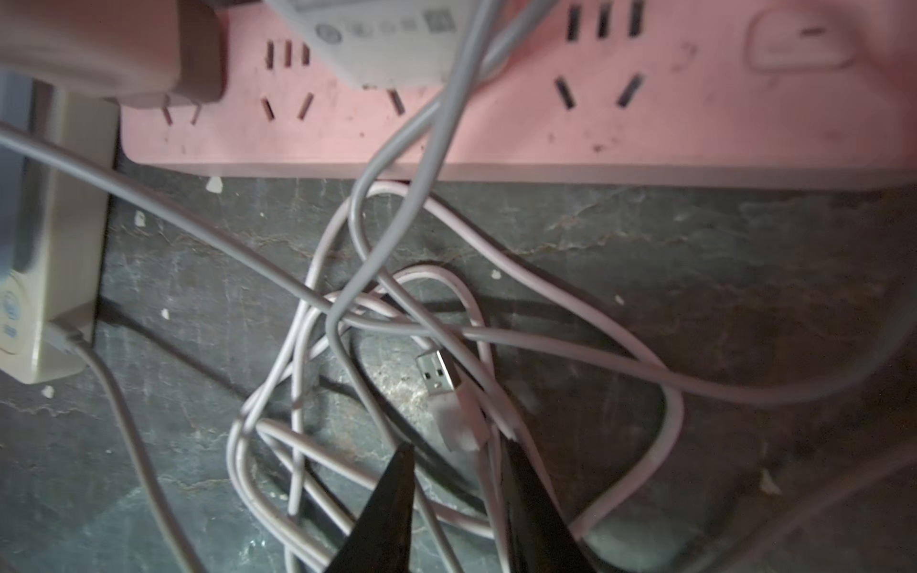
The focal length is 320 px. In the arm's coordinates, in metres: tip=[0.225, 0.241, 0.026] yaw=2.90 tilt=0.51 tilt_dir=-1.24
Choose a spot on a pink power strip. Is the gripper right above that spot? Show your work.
Pink power strip: pixel (660, 92)
Going straight down, the gripper lands at: (460, 452)
Offset right in the picture ~ 0.048 m
Offset up in the picture ~ 0.090 m
Picture right, in the arm's axes = (cos(yaw), sin(yaw)) = (cos(2.90), sin(2.90)) = (-0.971, 0.239)
Picture up, in the arm's axes = (-sin(yaw), cos(yaw)) = (-0.239, -0.971)
Move = offset right * picture right + offset up * picture up = 0.048 * (-0.971, 0.239) + 0.090 * (-0.239, -0.971) = (-0.068, -0.076) m
New position = tip + move = (0.225, 0.241) + (-0.068, -0.076) = (0.157, 0.165) m
Distance to move = sqrt((-0.068)**2 + (-0.076)**2) = 0.102 m
Lined up (within 0.02 m)? 0.102 >= 0.02, so no
